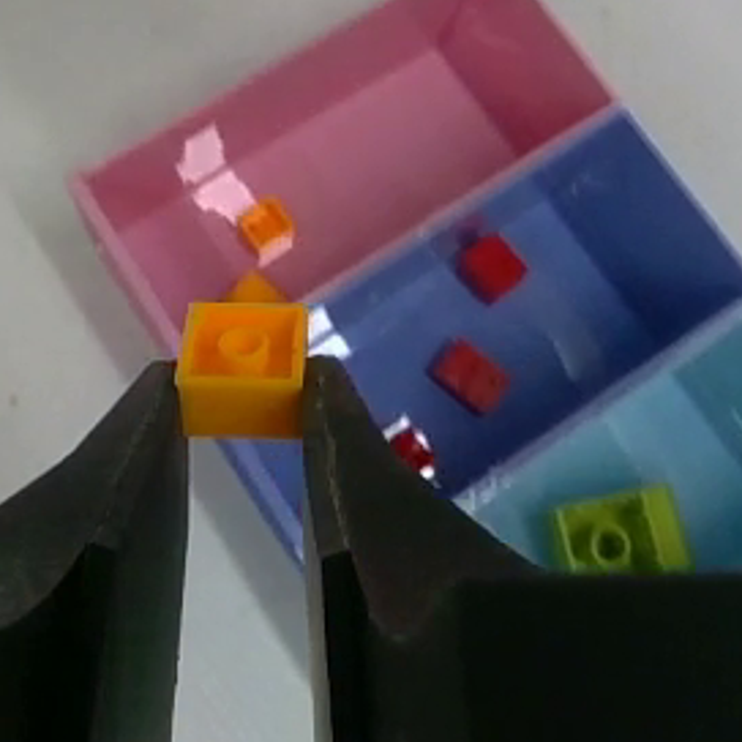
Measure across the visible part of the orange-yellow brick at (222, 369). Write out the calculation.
True size ≈ 1.5 cm
Opposite edges: (178, 368), (301, 372)
Apparent size = √((301 - 178)² + (372 - 368)²) = 123 px
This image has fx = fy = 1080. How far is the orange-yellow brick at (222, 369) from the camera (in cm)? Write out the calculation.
Depth = focal length · true size / apparent size = 1080 · 1.5 / 123 = 13.2 cm
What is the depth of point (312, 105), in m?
0.401
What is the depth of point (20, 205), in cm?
40.2
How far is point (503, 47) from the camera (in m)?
0.389
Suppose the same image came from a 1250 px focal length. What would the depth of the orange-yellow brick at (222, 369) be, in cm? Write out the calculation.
Depth = focal length · true size / apparent size = 1250 · 1.5 / 123 = 15.2 cm
